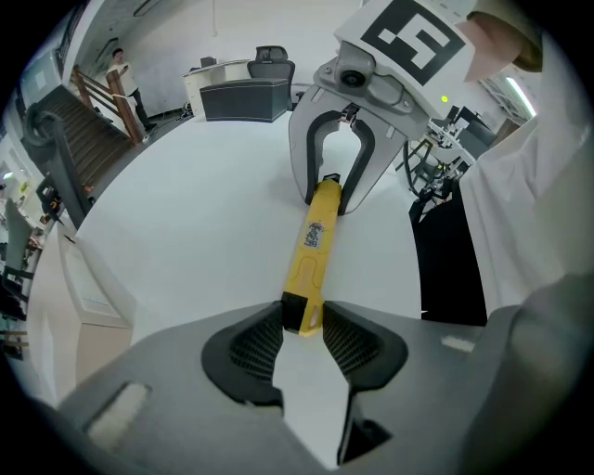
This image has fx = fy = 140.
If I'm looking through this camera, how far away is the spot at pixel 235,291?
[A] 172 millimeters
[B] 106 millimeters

B

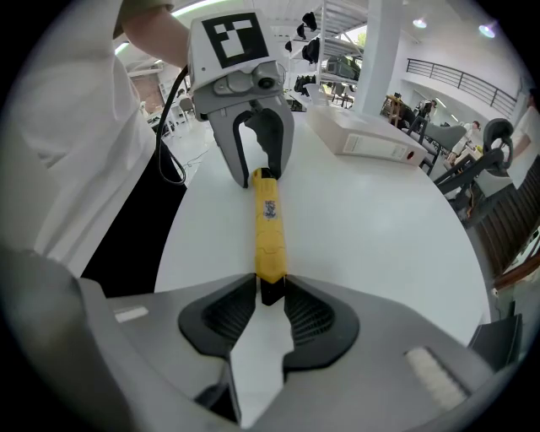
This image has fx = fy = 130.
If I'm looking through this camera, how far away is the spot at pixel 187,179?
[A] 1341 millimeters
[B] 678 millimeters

A

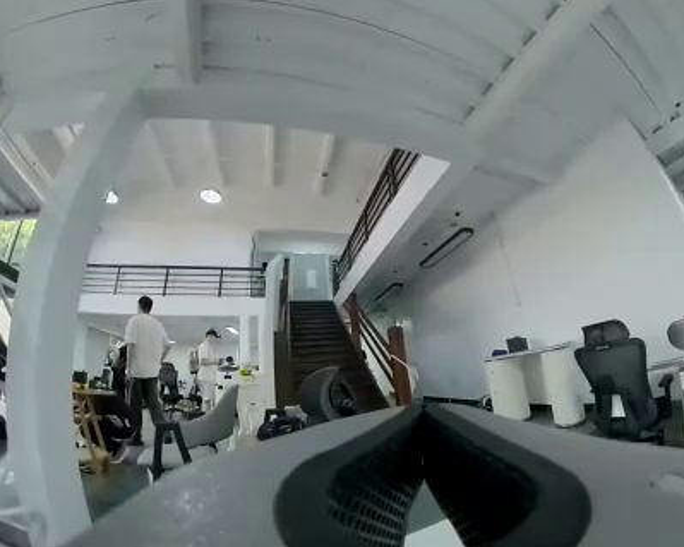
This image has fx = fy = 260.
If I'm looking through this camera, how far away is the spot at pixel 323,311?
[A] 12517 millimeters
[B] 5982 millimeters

B

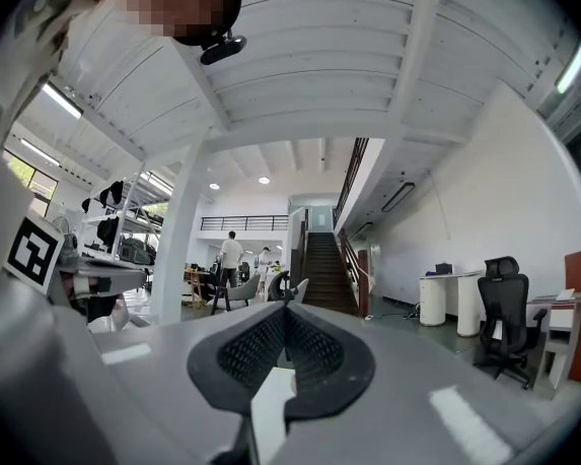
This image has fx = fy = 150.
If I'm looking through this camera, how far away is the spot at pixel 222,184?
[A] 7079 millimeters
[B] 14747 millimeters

A

